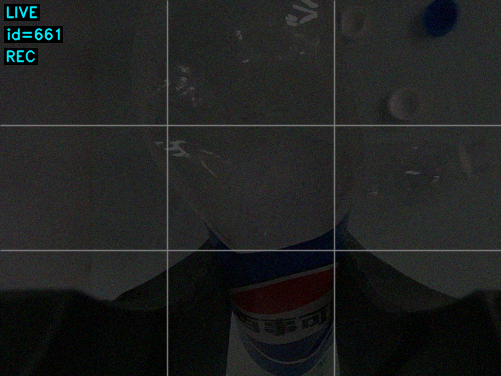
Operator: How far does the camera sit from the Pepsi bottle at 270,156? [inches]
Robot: The Pepsi bottle at 270,156 sits about 3.0 inches away.
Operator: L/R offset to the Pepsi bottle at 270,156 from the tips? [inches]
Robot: Around 0.1 inches to the left.
